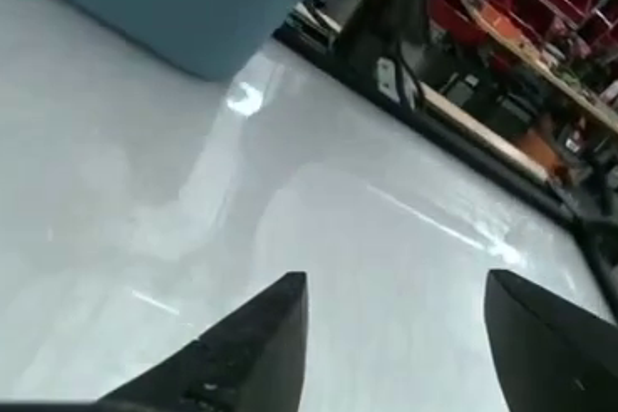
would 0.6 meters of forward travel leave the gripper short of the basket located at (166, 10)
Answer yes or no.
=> No.
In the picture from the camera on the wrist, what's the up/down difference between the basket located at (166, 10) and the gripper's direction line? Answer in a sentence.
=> Viewed through the wrist-mounted camera, the basket located at (166, 10) is displaced vertically from the gripper's boresight by 0.046 meters up.
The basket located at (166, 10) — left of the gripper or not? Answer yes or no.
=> Yes.
